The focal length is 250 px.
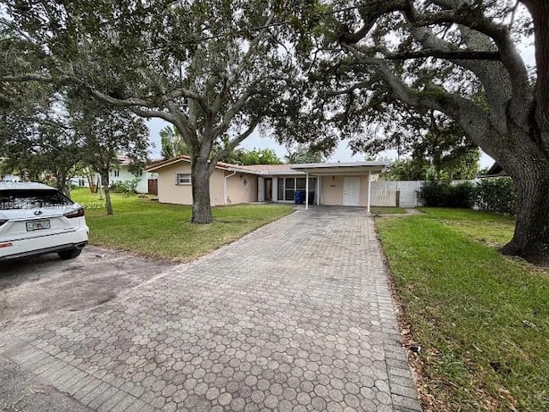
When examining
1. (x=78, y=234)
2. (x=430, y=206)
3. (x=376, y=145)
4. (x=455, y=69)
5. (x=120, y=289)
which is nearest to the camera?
(x=120, y=289)

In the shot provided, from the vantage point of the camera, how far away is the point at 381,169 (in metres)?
13.5

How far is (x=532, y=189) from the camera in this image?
4976mm

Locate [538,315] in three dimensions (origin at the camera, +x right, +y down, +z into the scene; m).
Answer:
(3.17, 1.32, 2.97)

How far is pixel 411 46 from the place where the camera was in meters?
7.98

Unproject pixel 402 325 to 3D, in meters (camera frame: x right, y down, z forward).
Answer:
(1.49, 1.40, 2.89)

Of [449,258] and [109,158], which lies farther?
[109,158]

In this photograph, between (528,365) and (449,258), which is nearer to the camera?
(528,365)

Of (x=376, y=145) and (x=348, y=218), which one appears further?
(x=376, y=145)

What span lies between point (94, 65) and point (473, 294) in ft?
31.4

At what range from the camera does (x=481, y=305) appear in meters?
3.25

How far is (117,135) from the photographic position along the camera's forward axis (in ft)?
34.8

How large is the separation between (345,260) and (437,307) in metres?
2.26

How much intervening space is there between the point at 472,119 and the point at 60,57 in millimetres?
9191

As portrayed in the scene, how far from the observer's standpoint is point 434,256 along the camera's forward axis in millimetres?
5394

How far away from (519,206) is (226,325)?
642cm

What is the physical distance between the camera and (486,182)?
47.0 ft

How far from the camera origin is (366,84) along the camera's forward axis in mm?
9063

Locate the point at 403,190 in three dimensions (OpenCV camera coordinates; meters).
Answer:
(9.05, -1.06, 17.41)

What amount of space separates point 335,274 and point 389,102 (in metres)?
8.69

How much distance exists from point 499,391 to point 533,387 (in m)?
0.29

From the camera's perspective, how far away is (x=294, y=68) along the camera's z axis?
853 centimetres

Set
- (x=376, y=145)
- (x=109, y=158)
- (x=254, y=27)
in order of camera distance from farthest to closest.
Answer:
1. (x=376, y=145)
2. (x=109, y=158)
3. (x=254, y=27)
